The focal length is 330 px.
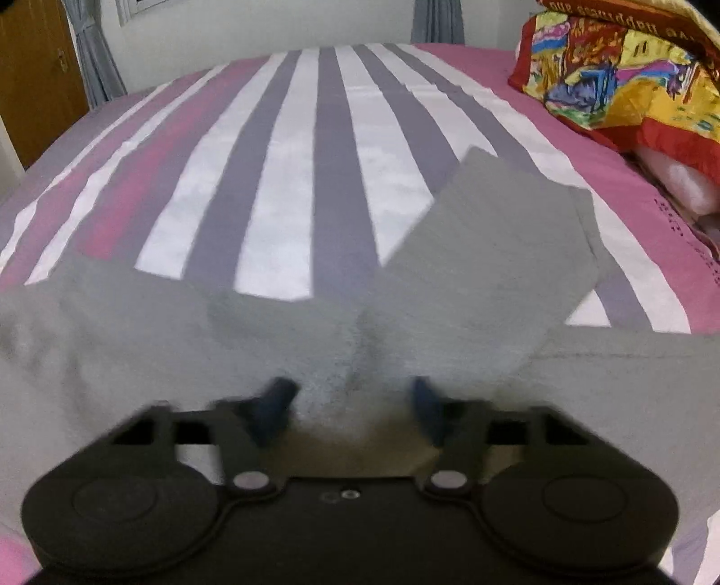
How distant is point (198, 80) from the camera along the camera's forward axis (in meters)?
0.699

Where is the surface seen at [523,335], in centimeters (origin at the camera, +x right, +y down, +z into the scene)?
(9.2, 1.5, 16.5)

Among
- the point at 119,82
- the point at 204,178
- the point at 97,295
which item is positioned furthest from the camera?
the point at 119,82

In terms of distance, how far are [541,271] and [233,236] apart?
0.230 meters

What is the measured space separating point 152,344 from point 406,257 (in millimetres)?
170

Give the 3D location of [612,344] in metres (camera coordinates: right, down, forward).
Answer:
(0.168, 0.023, 0.169)

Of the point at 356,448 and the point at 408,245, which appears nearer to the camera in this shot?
the point at 356,448

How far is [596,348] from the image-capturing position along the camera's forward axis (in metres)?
0.168

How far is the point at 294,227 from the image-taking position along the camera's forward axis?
0.246 m

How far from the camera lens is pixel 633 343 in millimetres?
168

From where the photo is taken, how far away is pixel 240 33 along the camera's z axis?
45.65 inches

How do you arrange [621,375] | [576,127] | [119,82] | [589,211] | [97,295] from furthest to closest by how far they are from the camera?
1. [119,82]
2. [576,127]
3. [589,211]
4. [97,295]
5. [621,375]

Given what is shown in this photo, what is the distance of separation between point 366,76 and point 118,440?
663mm

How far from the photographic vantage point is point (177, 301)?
0.200 m

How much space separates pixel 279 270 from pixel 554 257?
199 mm

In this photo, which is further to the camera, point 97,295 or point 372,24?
point 372,24

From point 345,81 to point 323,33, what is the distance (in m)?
1.221

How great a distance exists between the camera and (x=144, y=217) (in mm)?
276

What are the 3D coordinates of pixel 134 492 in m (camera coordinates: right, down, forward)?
(-0.041, 0.034, 0.045)

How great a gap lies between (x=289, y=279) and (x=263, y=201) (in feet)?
0.331

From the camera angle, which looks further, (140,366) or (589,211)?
(589,211)

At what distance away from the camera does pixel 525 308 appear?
18.8cm

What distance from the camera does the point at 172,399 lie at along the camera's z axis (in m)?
0.146
